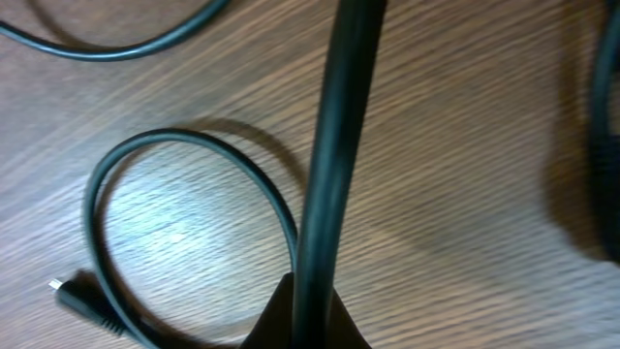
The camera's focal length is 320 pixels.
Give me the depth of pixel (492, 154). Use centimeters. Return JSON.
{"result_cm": 11.4}
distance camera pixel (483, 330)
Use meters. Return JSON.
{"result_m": 0.124}
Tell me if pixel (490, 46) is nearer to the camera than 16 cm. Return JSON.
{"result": true}
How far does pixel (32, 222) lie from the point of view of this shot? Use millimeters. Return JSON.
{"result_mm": 166}
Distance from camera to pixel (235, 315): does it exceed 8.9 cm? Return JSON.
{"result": true}
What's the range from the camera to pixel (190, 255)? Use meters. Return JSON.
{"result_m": 0.148}
